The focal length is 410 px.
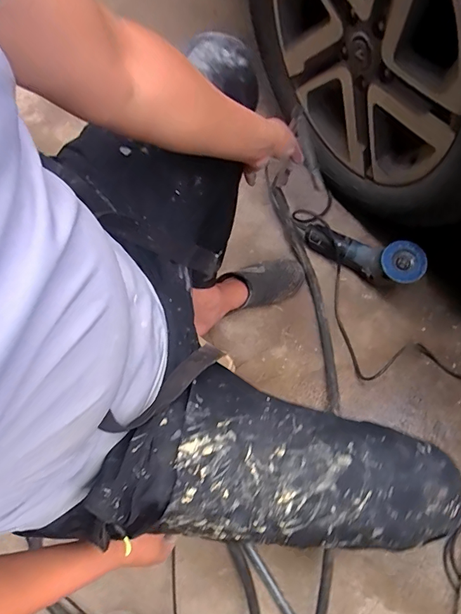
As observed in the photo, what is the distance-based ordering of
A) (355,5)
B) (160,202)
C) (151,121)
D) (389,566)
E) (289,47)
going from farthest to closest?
(289,47)
(389,566)
(355,5)
(160,202)
(151,121)

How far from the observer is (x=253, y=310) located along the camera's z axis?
95.1 centimetres

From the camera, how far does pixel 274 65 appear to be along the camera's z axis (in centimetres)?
90.5

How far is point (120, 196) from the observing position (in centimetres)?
55.1

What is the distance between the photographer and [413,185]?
2.480 feet

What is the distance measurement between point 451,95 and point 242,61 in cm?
28.5

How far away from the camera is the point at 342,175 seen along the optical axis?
2.958ft

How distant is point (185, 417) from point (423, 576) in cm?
67.7

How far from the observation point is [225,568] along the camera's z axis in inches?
31.51

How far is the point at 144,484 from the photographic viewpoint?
15.13 inches

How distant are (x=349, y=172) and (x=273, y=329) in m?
0.366

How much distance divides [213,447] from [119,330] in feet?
0.471

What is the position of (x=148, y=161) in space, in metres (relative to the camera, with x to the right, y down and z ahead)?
(-0.101, -0.179, 0.572)

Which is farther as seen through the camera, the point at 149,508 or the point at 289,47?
the point at 289,47

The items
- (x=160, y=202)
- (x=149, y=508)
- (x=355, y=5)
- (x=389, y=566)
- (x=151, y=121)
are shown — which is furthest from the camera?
(x=389, y=566)

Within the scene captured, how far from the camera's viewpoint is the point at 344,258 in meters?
0.908

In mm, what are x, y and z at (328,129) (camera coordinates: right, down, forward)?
(205, -352, 876)

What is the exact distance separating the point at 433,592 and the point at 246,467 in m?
0.646

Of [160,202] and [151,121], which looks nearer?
[151,121]

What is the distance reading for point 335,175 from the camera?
3.011 feet

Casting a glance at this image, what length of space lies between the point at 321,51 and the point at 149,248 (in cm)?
52.0

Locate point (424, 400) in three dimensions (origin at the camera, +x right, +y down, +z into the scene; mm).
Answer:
(427, 207, 837)

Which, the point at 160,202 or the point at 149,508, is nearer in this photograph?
the point at 149,508
